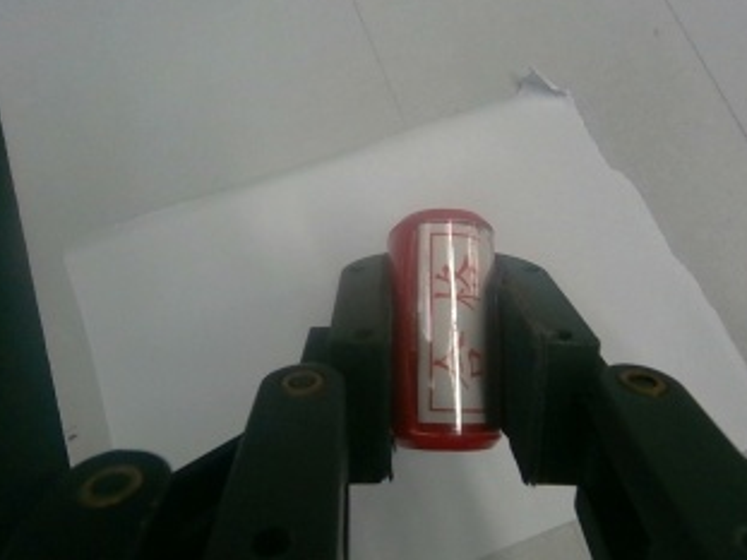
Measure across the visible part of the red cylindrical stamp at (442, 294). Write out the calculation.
Physical size ≈ 4.2 cm
Opposite edges: (440, 209), (447, 447)
Size in the image = √((447 − 440)² + (447 − 209)²) = 238 px
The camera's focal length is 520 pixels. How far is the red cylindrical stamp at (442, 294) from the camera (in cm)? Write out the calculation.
Depth = focal length × physical size ÷ size in the image = 520 × 4.2 ÷ 238 = 9.2 cm
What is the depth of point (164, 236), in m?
0.138
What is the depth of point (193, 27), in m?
0.154
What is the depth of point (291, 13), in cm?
15.6
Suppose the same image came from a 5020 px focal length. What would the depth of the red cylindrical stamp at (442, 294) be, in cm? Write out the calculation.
Depth = focal length × physical size ÷ size in the image = 5020 × 4.2 ÷ 238 = 88.6 cm
